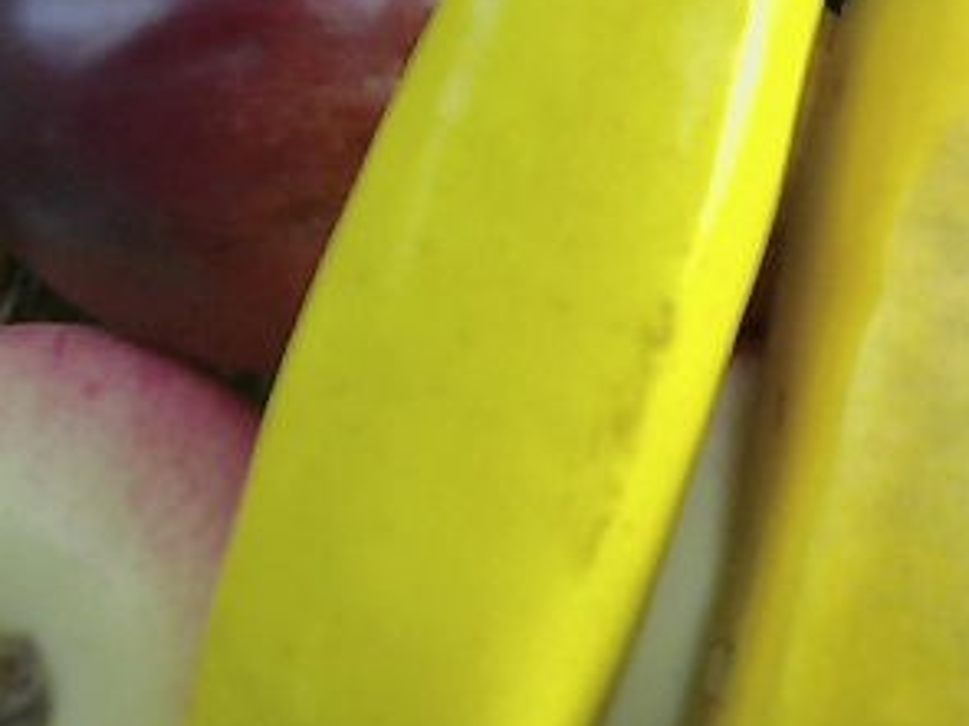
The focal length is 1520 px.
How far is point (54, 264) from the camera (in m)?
0.18
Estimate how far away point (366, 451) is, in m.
0.13
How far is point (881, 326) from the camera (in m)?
0.14
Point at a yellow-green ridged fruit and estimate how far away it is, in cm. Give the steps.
Location: (497, 385)
Endpoints: (313, 290), (705, 420)
Apparent size = sqrt((705 - 313)^2 + (420 - 290)^2) = 413 px
Real size ≈ 3.8 cm
Distance from the camera = focal length * real size / apparent size = 1520 * 3.8 / 413 = 14.0 cm
